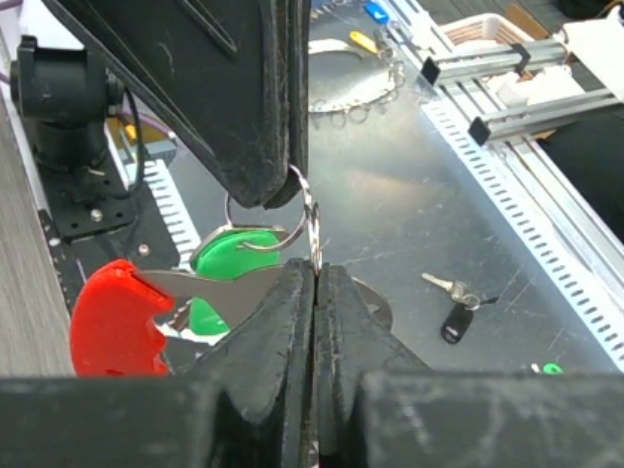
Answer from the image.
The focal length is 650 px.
> how far away is the point at (116,26) from the camera in this shot
Give it in inches. Digits only.
6.2
> Which one is less deep in the scene, the point at (468,361) or the point at (45,66)?
point at (45,66)
> Camera distance of the point at (450,52) in inches? Digits only.
33.9
> Quick one: the point at (158,434) or the point at (91,114), which is farther out from the camera?
point at (91,114)
> Work out how far the point at (32,134) is from the camera's viewpoint. Give it in inches. Digits only.
24.7
> Could you tell me how far apart the point at (116,26) and the point at (32,134) really are in inches? Digits only.
20.7
> If you measured straight from the point at (91,114) to the point at (450,52) with a ruler, what would you get in inches? Digits only.
20.3
